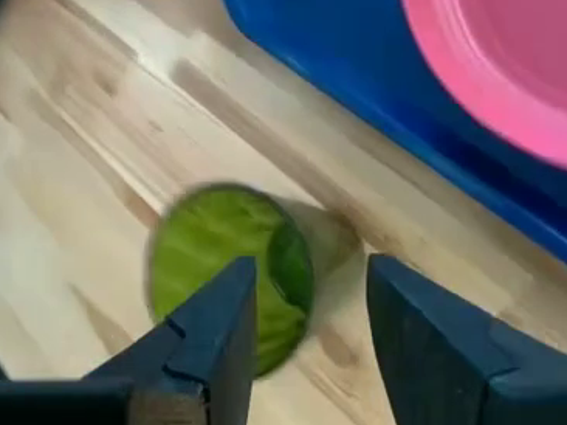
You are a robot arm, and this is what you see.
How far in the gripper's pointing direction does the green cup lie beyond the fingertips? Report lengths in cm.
Approximately 10.0 centimeters.
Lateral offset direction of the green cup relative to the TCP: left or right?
Left.
